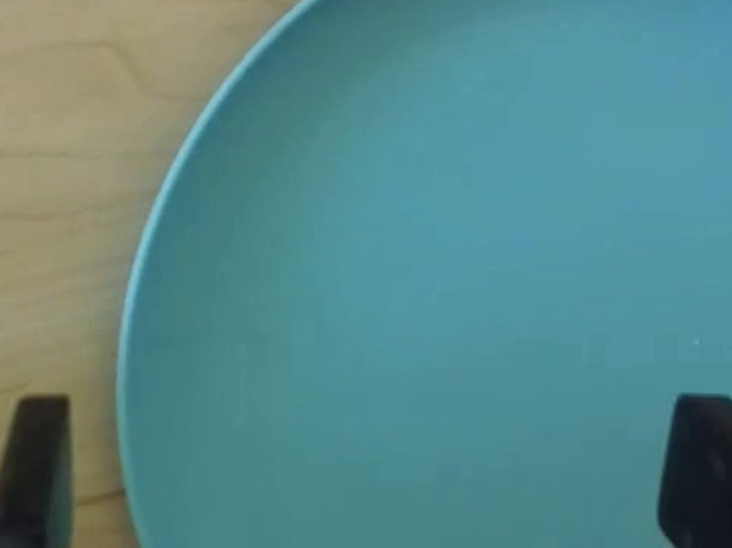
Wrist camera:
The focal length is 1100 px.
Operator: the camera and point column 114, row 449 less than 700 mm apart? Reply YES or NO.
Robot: YES
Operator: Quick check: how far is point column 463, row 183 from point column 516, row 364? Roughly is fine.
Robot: approx. 56 mm
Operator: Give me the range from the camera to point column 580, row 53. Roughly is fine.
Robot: approx. 332 mm
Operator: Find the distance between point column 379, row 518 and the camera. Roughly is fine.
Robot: approx. 325 mm
